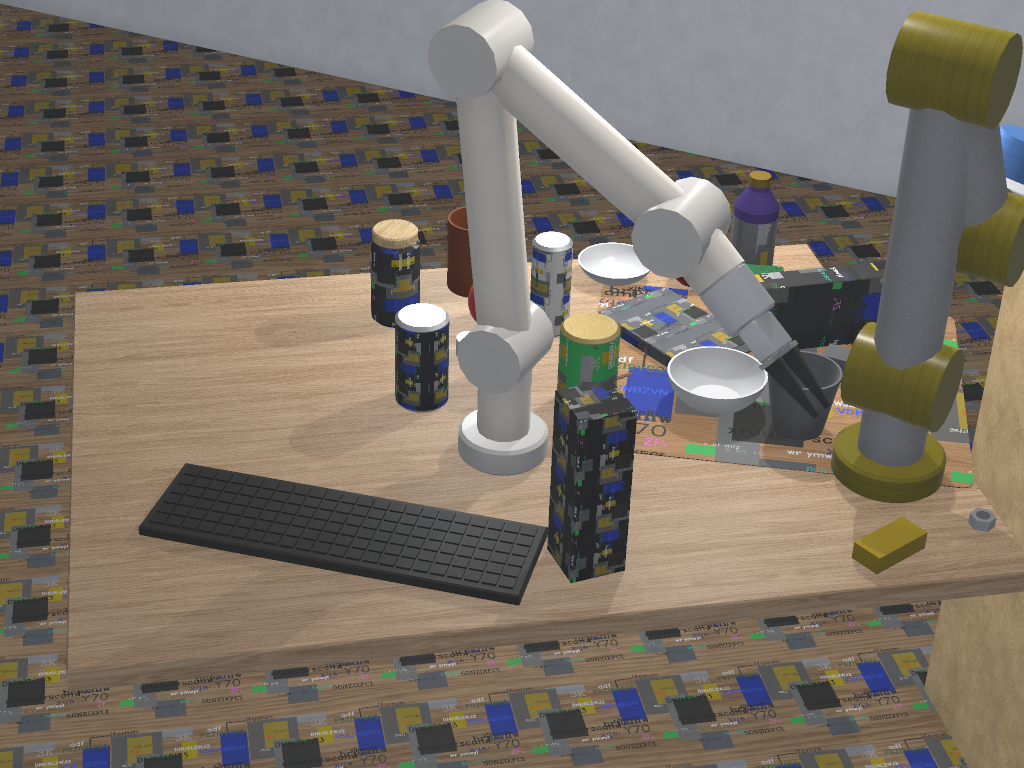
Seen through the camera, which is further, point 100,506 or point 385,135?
point 385,135

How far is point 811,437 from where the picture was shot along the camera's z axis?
2.19 meters

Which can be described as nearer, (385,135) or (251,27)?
(385,135)

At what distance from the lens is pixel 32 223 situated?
4.60 metres

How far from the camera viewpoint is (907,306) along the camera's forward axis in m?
1.98

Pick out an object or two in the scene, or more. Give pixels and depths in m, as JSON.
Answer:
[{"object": "box", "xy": [825, 302], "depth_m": 2.344}, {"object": "keyboard", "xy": [348, 533], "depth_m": 1.978}]

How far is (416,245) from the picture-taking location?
7.695 ft

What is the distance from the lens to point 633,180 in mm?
1900

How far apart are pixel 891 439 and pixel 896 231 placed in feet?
0.85

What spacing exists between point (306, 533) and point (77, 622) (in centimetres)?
26.4

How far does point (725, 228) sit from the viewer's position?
195.0cm

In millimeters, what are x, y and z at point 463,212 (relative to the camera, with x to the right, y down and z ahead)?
(-67, -236, 2474)

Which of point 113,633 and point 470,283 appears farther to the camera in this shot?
point 470,283

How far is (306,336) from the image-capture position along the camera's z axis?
7.767 ft

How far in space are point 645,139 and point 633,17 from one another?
1.173 ft

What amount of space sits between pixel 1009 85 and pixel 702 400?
544 mm

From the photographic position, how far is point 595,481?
1.88 m

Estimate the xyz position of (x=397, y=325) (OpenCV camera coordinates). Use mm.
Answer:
(-138, -71, 2169)
